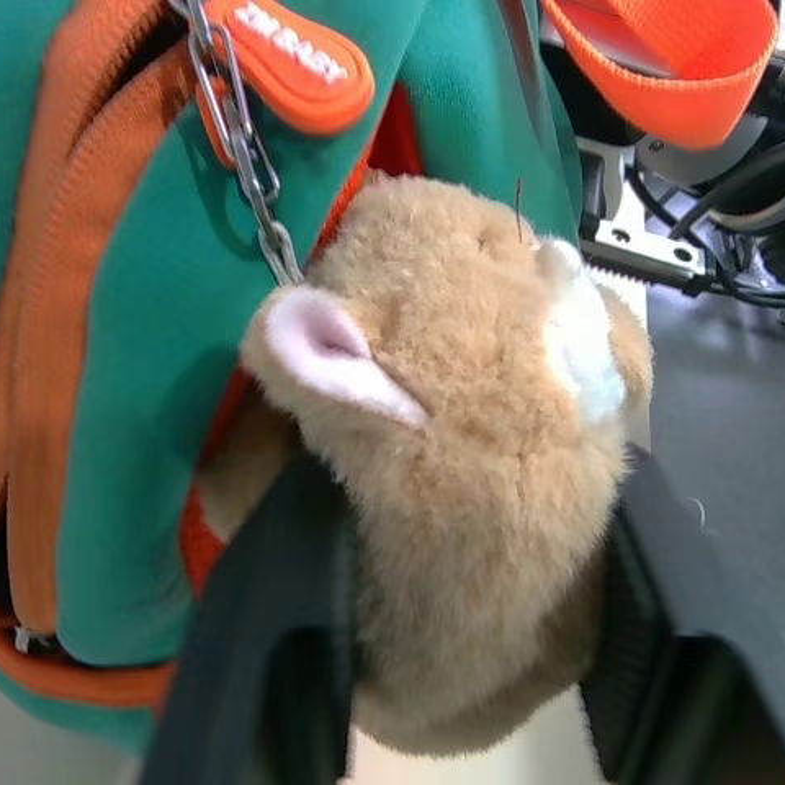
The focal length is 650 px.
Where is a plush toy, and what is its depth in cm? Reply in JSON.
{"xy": [458, 538], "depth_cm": 6.3}
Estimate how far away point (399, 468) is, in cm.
6.4
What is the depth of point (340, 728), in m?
0.06
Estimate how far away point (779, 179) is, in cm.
27.6
